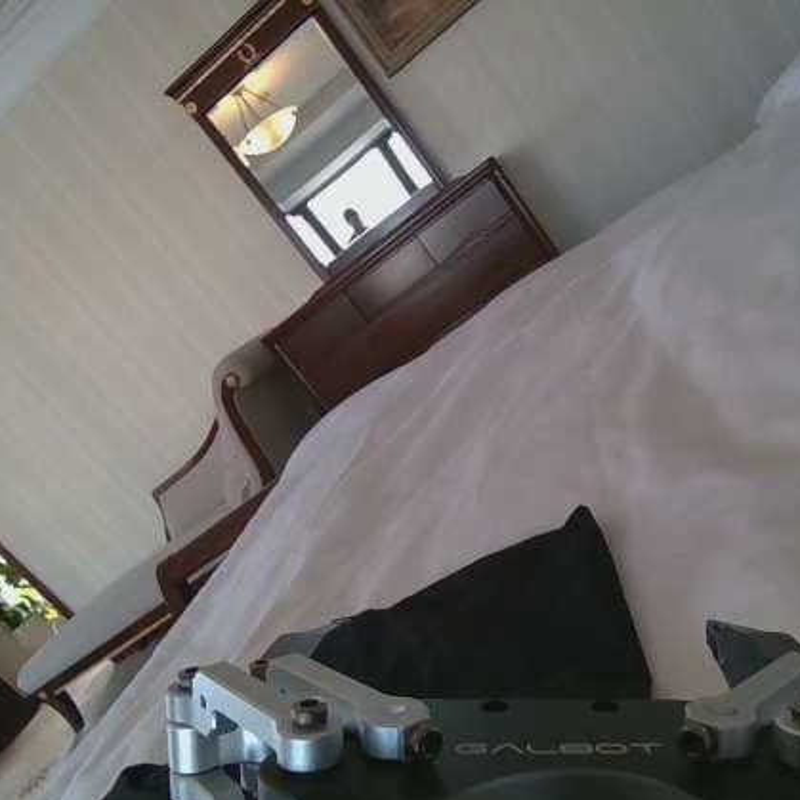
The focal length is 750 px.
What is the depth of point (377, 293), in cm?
290.6
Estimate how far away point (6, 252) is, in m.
3.386
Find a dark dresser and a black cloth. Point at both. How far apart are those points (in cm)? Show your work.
Dark dresser: pixel (472, 239), depth: about 281.8 cm
Black cloth: pixel (531, 621), depth: about 36.7 cm
Difference across the image: about 93.3 cm
Depth difference = 281.8 - 36.7 = 245.1 cm
Distance = sqrt(difference across the image^2 + depth difference^2) = sqrt(93.3^2 + 245.1^2) = 262.3 cm
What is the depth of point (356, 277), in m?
2.889
